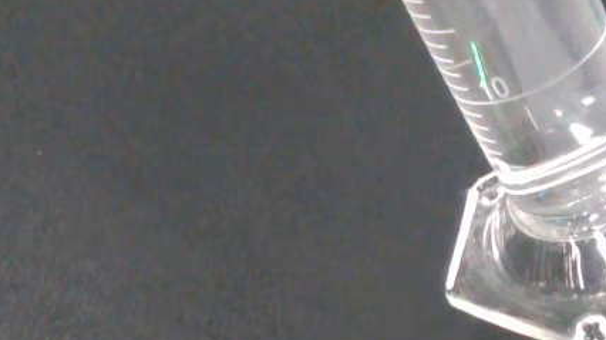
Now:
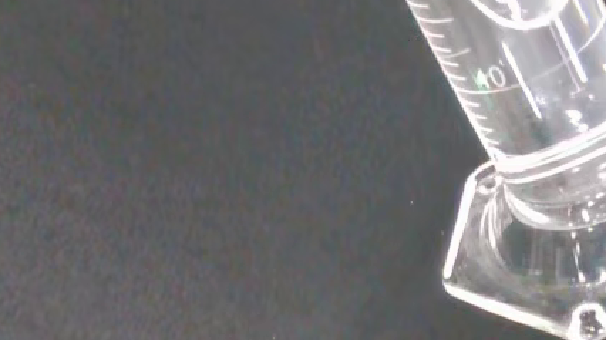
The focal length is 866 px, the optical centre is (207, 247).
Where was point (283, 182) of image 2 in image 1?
[316, 261]
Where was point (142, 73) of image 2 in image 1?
[156, 140]
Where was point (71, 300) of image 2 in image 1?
out of view
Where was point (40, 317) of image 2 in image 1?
out of view
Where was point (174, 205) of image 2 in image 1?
[193, 284]
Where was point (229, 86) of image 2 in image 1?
[251, 153]
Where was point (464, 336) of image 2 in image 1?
out of view
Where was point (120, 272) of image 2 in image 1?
out of view
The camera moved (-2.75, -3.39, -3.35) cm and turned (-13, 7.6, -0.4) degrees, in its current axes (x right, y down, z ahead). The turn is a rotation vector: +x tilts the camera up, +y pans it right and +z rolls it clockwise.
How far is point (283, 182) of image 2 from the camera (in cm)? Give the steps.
In image 1: (316, 261)
Lens distortion: small
Corrected for the turn = (316, 261) rotated by (13, -7.6, 0.4) degrees = (202, 63)
Shift in y = 63 - 182 = -119 px
Pixels from centre = 63 - 247 = -184 px
Depth = (focal length * move down - pixels from centre * move ahead) / shift = (866 * (-3.39) - (-184) * (-3.35)) / (-119) = (-2935.74 - 616.4) / (-119) = -3552.14 / (-119) = 29.8 cm
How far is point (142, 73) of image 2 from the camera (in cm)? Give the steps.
In image 1: (156, 140)
Lens distortion: small
Corrected for the turn = (156, 140) rotated by (13, -7.6, 0.4) degrees = (34, -74)
Shift in y = -74 - 73 = -147 px
Pixels from centre = -74 - 247 = -321 px
Depth = (focal length * move down - pixels from centre * move ahead) / shift = (866 * (-3.39) - (-321) * (-3.35)) / (-147) = (-2935.74 - 1075.35) / (-147) = -4011.09 / (-147) = 27.3 cm
